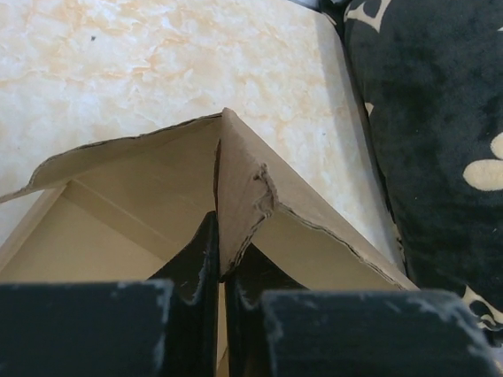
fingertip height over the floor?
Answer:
Approx. 22.6 cm
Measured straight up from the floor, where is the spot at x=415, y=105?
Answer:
Approx. 11.9 cm
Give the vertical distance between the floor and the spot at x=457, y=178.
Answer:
Approx. 14.8 cm
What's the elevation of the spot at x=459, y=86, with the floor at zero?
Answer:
Approx. 17.5 cm
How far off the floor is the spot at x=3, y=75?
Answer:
Approx. 0.0 cm
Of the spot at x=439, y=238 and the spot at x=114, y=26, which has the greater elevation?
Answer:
The spot at x=439, y=238
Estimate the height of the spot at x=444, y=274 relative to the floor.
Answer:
Approx. 9.0 cm
